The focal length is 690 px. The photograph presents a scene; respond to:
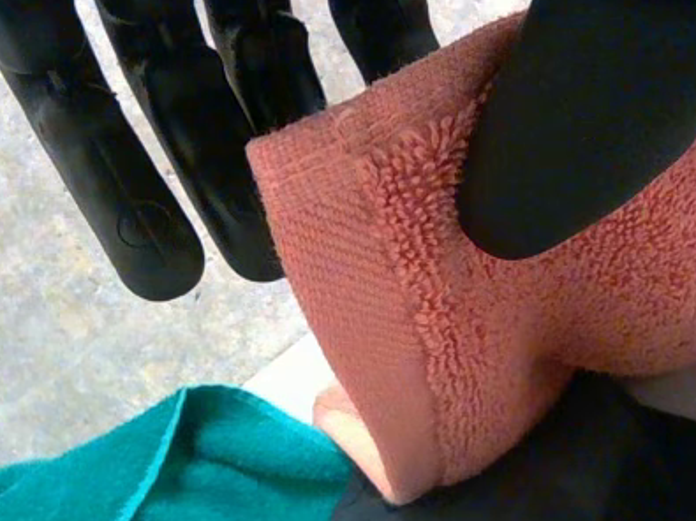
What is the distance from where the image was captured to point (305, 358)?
65.4 cm

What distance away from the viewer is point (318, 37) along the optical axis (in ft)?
2.307

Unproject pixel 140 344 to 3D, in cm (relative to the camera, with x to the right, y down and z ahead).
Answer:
(-20.0, 8.1, 66.1)

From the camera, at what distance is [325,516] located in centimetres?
35.8

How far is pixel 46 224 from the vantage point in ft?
2.067

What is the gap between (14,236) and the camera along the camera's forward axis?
0.622 m

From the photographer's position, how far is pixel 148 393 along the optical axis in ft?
2.188

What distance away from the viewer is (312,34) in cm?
70.2

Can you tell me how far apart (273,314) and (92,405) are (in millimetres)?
195

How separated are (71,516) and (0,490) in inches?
2.96

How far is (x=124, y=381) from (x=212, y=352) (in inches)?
3.45

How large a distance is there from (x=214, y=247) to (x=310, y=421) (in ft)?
0.791

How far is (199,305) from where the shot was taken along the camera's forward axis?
678mm

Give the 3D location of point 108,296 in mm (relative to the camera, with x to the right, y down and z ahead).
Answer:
(-226, 34, 651)
